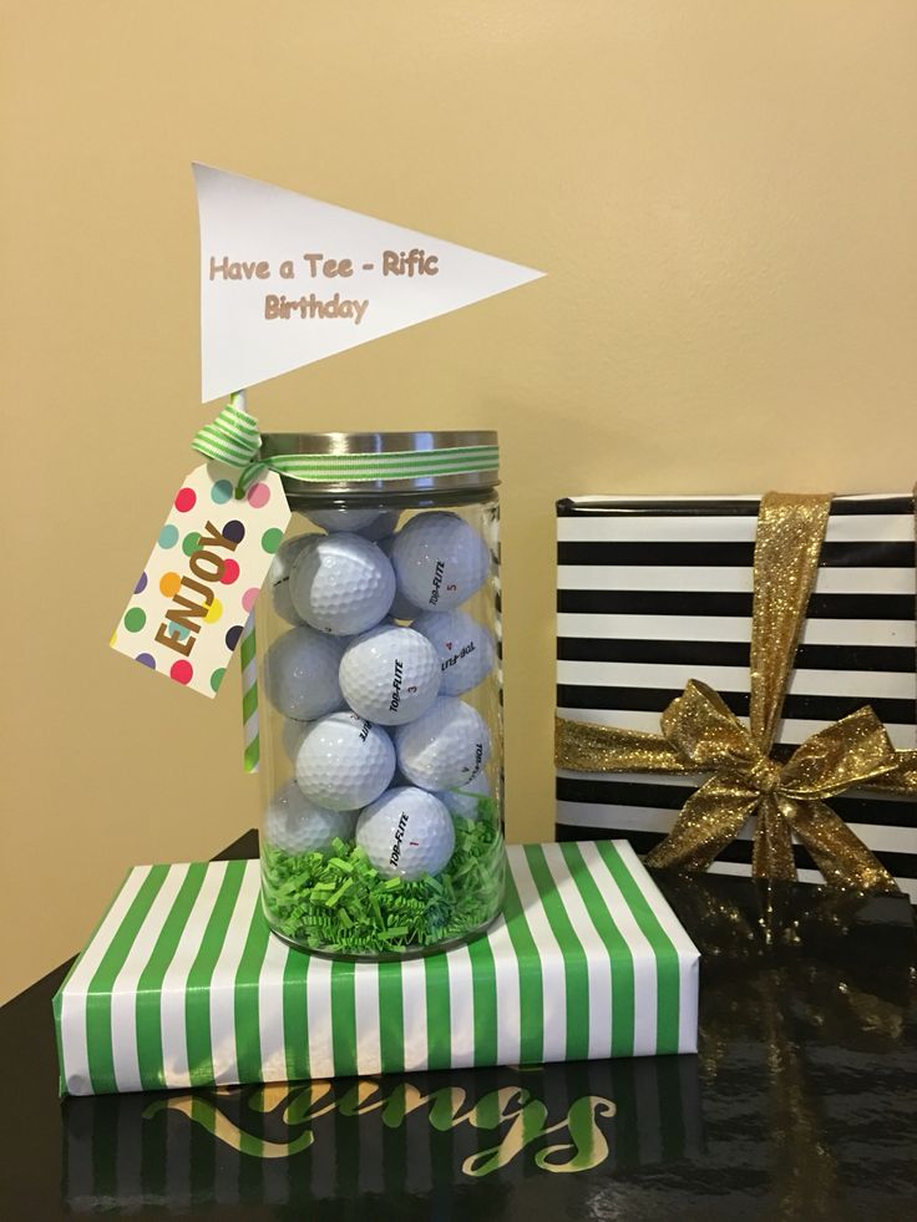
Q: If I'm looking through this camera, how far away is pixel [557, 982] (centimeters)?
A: I'd say 66 centimeters.
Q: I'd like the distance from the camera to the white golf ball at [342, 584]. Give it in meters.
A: Somewhere near 0.66 meters.
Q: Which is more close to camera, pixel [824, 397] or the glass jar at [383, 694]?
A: That's the glass jar at [383, 694].
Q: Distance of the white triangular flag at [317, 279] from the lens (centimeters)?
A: The white triangular flag at [317, 279] sits about 67 centimeters away.
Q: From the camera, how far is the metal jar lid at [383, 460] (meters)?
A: About 0.65 meters from the camera.
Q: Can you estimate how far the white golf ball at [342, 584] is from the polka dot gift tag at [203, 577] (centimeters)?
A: ~6 centimeters
